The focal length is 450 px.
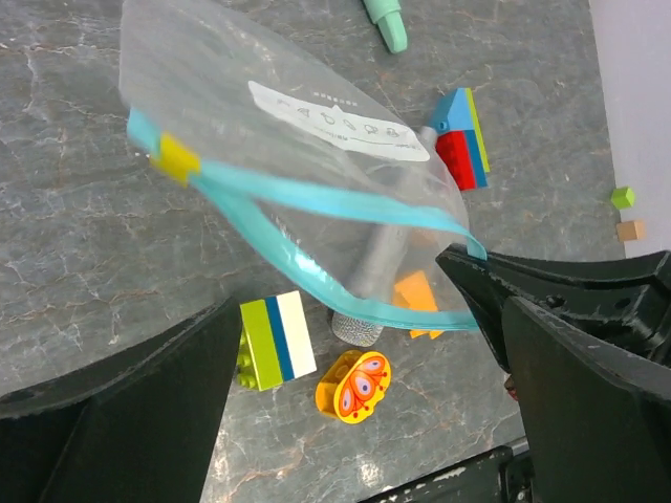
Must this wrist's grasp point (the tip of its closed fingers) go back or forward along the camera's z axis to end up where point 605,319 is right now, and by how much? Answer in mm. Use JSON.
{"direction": "forward", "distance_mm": 36}

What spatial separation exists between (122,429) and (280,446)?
30.6cm

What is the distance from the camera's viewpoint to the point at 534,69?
0.619 meters

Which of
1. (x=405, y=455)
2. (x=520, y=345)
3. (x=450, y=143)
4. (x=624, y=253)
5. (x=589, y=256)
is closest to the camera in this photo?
(x=520, y=345)

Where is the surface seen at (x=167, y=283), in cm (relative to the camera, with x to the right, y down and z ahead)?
(-12.0, 2.3, 33.6)

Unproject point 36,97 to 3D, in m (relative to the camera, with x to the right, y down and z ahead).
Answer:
(-0.193, -0.099, 0.311)

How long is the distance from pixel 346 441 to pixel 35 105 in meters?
0.340

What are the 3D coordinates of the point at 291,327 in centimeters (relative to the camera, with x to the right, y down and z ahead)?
(-3.2, 5.7, 34.6)

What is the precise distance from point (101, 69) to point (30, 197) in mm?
102

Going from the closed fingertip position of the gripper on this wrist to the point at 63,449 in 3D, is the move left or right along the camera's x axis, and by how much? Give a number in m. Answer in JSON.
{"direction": "left", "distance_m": 0.051}

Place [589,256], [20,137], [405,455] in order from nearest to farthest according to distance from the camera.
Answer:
1. [20,137]
2. [405,455]
3. [589,256]

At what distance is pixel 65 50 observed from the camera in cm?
32.3

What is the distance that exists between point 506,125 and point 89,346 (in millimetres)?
514

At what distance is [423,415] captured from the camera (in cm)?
43.9

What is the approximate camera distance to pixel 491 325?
0.260 metres

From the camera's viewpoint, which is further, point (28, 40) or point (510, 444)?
point (510, 444)

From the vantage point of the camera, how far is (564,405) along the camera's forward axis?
0.317 ft

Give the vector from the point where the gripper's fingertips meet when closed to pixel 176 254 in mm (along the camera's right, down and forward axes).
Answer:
(-127, -17, 194)

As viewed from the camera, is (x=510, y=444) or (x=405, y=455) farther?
(x=510, y=444)

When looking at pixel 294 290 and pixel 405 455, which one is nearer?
pixel 294 290

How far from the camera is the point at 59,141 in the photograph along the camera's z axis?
1.030 feet

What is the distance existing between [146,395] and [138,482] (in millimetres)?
16

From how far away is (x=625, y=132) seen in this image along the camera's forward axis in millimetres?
723

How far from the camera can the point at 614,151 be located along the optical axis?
73.4 centimetres

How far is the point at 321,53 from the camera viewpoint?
1.415ft

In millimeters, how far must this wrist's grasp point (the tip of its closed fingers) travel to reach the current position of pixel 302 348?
210

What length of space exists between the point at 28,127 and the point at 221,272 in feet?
0.504
